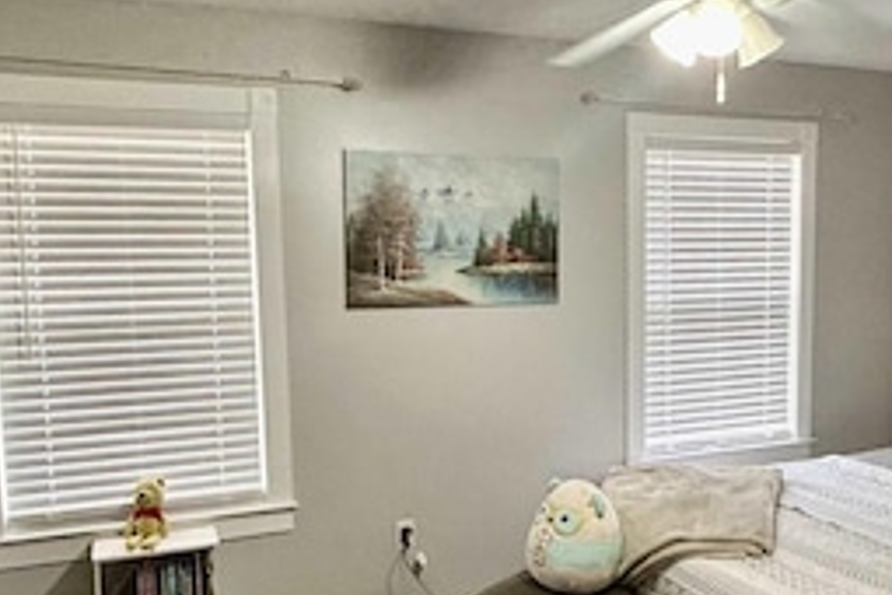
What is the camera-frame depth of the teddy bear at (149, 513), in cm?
331.8
